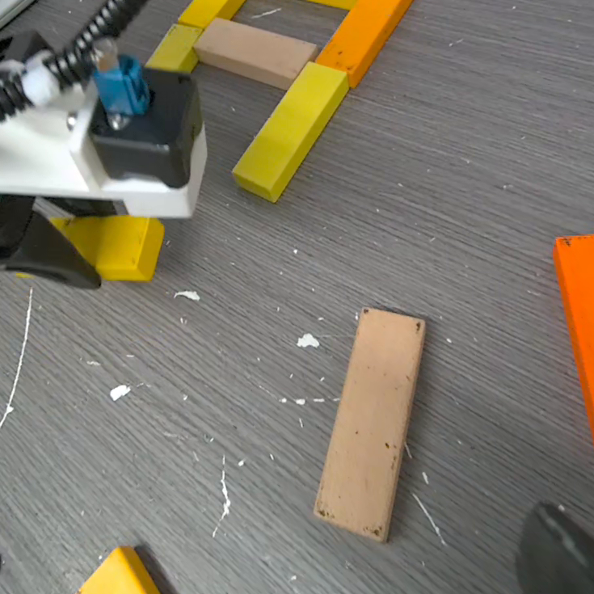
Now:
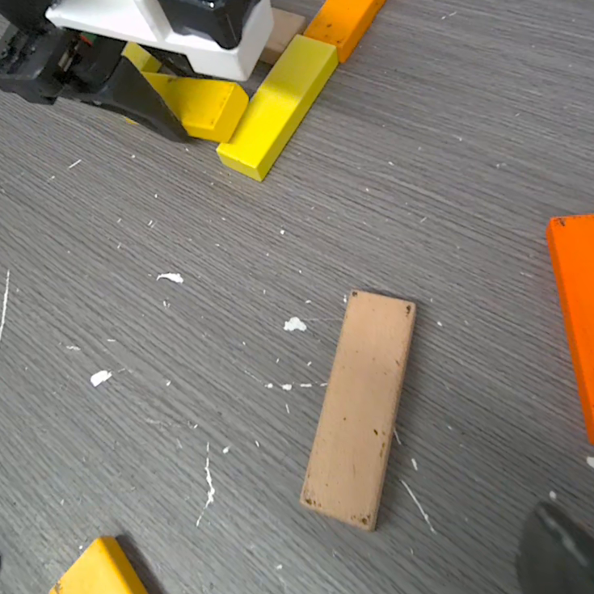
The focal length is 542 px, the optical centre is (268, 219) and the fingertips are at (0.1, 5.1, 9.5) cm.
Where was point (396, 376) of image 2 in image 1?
[407, 391]
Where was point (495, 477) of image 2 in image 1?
[504, 490]
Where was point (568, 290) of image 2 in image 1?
[574, 308]
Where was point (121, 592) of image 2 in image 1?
out of view
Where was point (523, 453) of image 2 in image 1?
[531, 468]
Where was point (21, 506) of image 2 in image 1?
[42, 517]
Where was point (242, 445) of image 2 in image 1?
[256, 458]
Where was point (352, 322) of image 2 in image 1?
[364, 338]
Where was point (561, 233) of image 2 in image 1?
[567, 252]
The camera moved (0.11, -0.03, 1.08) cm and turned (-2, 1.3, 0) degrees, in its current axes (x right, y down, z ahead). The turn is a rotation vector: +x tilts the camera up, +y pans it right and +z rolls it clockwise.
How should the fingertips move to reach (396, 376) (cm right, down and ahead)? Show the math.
Match in image 1: (407, 391)
Lens distortion: small
Without the rotation = (407, 391) rotated by (2, -1.3, 0) degrees = (393, 370)
Shift in y = 370 - 376 = -6 px, too small to triangulate
Estimated depth: about 23.3 cm
Right of the camera: about 5.5 cm
Down from the camera: about 6.3 cm
Offset = (right, down, depth) - fingertips = (5.5, 6.3, 23.3) - (0.1, 5.1, 9.5) = (5.4, 1.2, 13.8) cm
Between the fingers? no
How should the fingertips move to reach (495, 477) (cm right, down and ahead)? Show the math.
Match in image 1: (504, 490)
Lens distortion: small
Without the rotation = (504, 490) rotated by (2, -1.3, 0) degrees = (486, 464)
Shift in y = 464 - 477 = -13 px
Pixels from centre = 464 - 219 = 245 px
Depth = (focal length * move down - pixels from centre * move ahead) / shift = (542 * (-0.03) - 245 * 1.08) / (-13) = (-16.26 - 264.6) / (-13) = -280.86 / (-13) = 21.6 cm
Right of the camera: about 9.0 cm
Down from the camera: about 9.6 cm
Offset = (right, down, depth) - fingertips = (9.0, 9.6, 21.6) - (0.1, 5.1, 9.5) = (8.9, 4.5, 12.1) cm
Between the fingers? no
